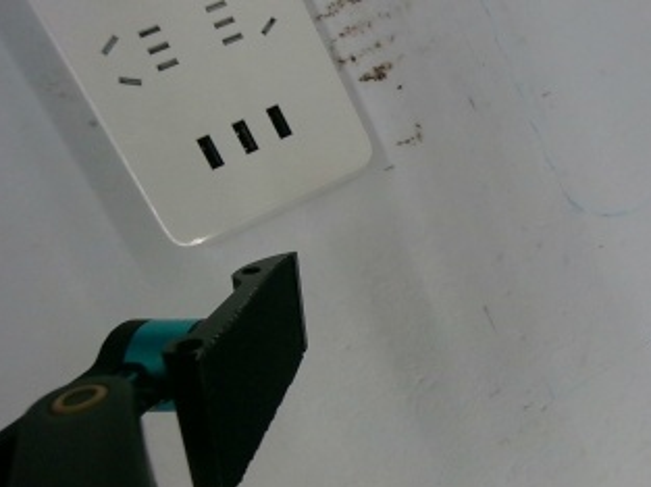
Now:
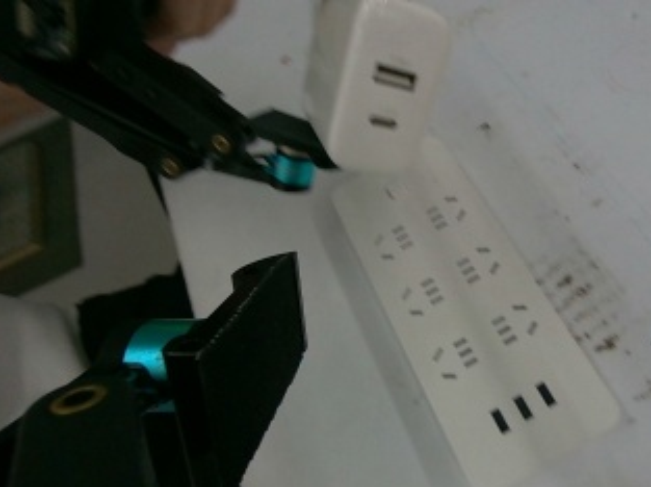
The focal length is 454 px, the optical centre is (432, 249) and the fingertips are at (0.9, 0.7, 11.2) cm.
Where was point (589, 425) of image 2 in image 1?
[332, 167]
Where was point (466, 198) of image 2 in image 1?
out of view
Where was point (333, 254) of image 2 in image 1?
out of view
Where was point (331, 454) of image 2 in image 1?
out of view
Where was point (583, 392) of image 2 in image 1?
[331, 127]
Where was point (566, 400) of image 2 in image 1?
[307, 134]
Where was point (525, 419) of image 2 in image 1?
[247, 153]
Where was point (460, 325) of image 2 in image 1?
[152, 5]
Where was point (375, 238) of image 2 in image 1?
out of view
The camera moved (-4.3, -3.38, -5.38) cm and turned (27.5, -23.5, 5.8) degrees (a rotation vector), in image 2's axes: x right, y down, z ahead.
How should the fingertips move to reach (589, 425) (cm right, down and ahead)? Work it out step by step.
Match in image 1: (332, 167)
Lens distortion: small
Without the rotation = (332, 167) rotated by (-27.5, 23.5, -5.8) degrees = (528, 394)
Parallax in x = 528 - 589 = -61 px
Pixels from centre = 528 - 432 = 96 px
Depth = (focal length · move right - pixels from centre · move ahead) / parallax = (454 · (-4.3) - 96 · (-5.38)) / (-61) = (-1952.2 - (-516.48)) / (-61) = -1435.72 / (-61) = 23.5 cm
Right of the camera ≈ 8.2 cm
Down from the camera ≈ 9.2 cm
From the fingertips = (right, down, depth) - fingertips = (8.2, 9.2, 23.5) - (0.9, 0.7, 11.2) = (7.3, 8.5, 12.3) cm
Between the fingers? no
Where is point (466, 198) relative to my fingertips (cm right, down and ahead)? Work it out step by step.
Match in image 1: out of view, so can't triangulate
Depth by eye ≈ 29.3 cm
Right of the camera = (x - centre x) · depth / focal length = (466 - 432) · 29.3 / 454 = 2.2 cm
Down from the camera = (y - centre y) · depth / focal length = (198 - 249) · 29.3 / 454 = -3.3 cm
From the fingertips = (right, down, depth) - fingertips = (2.2, -3.3, 29.3) - (0.9, 0.7, 11.2) = (1.3, -4.0, 18.1) cm
Between the fingers? no
